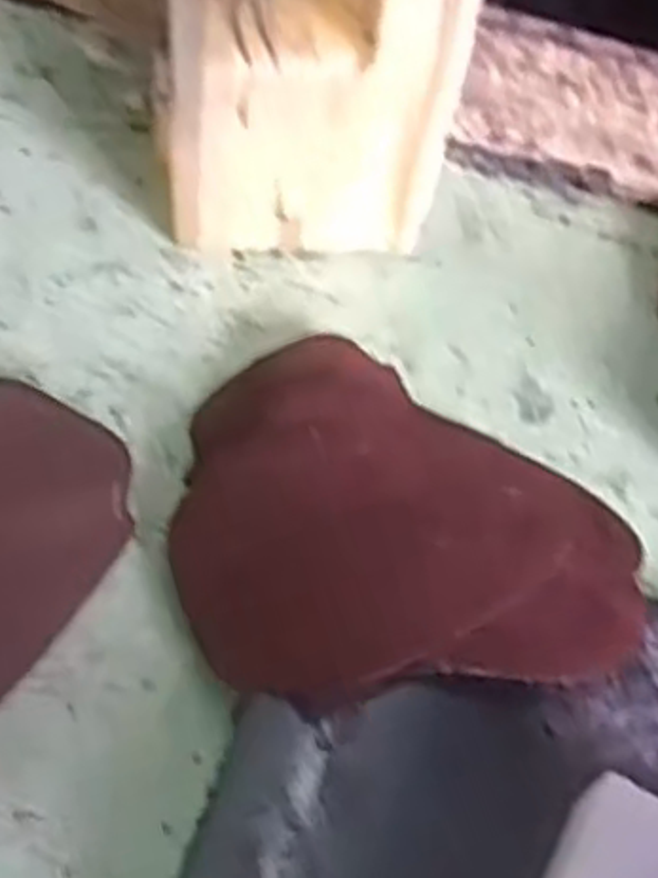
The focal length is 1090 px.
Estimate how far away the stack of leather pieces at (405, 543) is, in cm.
43.9
